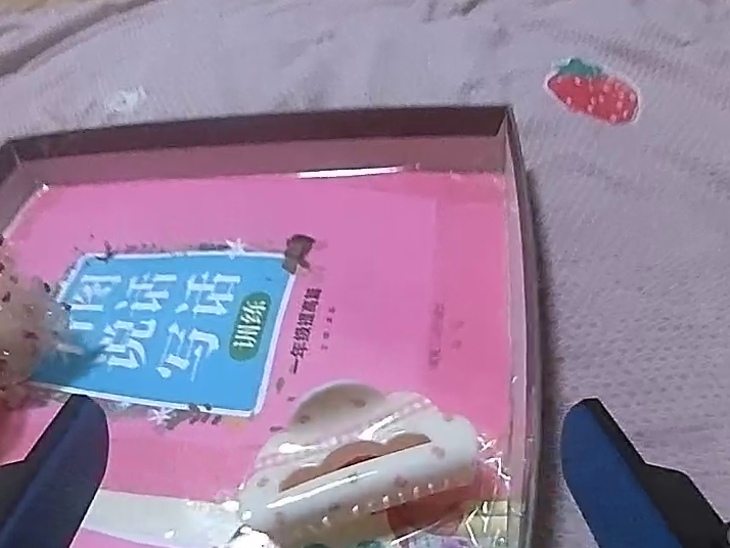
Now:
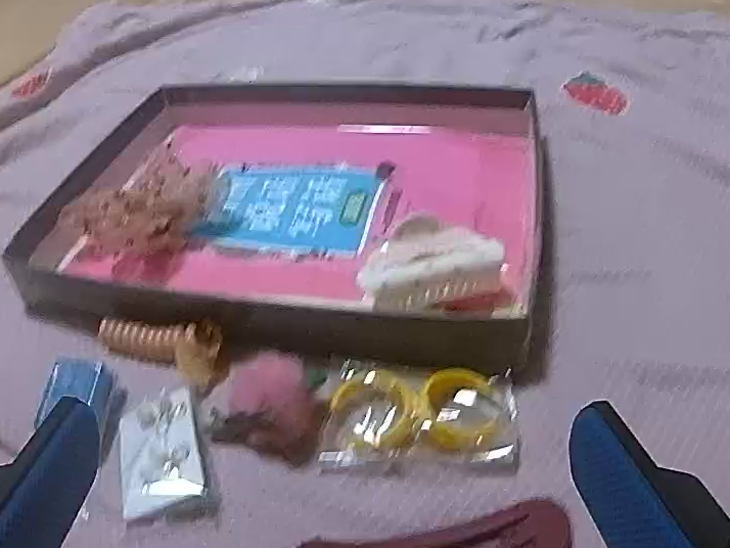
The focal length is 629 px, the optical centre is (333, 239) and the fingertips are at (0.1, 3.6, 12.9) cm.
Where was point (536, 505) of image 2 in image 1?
out of view
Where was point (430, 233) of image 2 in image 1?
[357, 408]
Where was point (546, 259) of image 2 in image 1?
[544, 399]
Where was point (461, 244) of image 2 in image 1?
[406, 429]
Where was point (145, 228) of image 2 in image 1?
out of view
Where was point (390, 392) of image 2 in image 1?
out of view
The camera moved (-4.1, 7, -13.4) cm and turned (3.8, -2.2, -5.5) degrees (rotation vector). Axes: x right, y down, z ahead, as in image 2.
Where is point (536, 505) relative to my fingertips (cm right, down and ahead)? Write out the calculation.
In image 1: out of view, so can't triangulate
Depth ≈ 21.9 cm
Right of the camera ≈ 7.8 cm
Down from the camera ≈ 10.3 cm
From the fingertips = (right, down, depth) - fingertips = (7.8, 10.3, 21.9) - (0.1, 3.6, 12.9) = (7.7, 6.7, 9.0) cm
Would closing now pinch that exact spot? no
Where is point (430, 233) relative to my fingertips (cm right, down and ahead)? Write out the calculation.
In image 1: (357, 408)
Lens distortion: small
Corrected for the turn = (357, 408) rotated by (-3.8, 2.2, 5.5) degrees = (363, 457)
Parallax in y = 457 - 233 = 224 px
Pixels from centre = 457 - 239 = 218 px
Depth = (focal length * move down - pixels from centre * move ahead) / parallax = (629 * 7 - 218 * (-13.4)) / 224 = (4403 - (-2921.2)) / 224 = 7324.2 / 224 = 32.7 cm
Right of the camera = (x - centre x) * depth / focal length = (430 - 333) * 32.7 / 629 = 5.0 cm
Down from the camera = (y - centre y) * depth / focal length = (233 - 239) * 32.7 / 629 = -0.3 cm
From the fingertips = (right, down, depth) - fingertips = (5.0, -0.3, 32.7) - (0.1, 3.6, 12.9) = (4.9, -3.9, 19.8) cm
Would closing now pinch that exact spot? no
